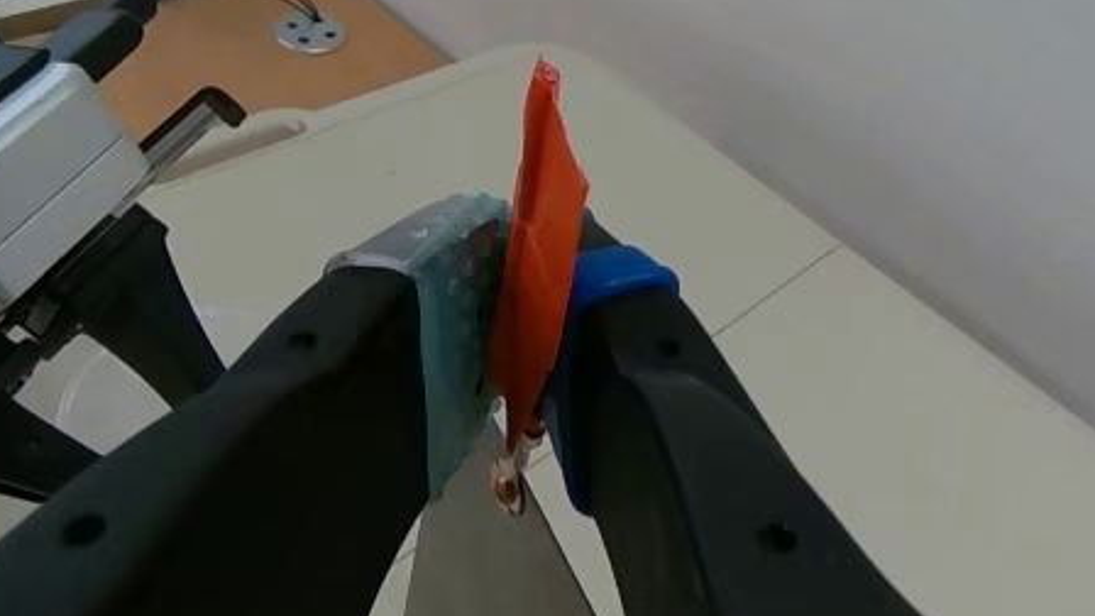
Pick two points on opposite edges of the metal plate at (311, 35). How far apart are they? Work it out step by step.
Real size ≈ 7.5 cm
Edge pixels: (274, 33), (345, 33)
Size in pixels = 345 - 274 = 71 px
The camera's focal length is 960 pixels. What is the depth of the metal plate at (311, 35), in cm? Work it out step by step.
Depth = focal length × real size / size in pixels = 960 × 7.5 / 71 = 101.4 cm
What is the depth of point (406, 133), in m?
0.612
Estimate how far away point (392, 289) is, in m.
0.100
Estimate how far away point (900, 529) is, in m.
0.473
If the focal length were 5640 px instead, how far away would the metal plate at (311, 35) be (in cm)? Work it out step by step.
Depth = focal length × real size / size in pixels = 5640 × 7.5 / 71 = 595.8 cm
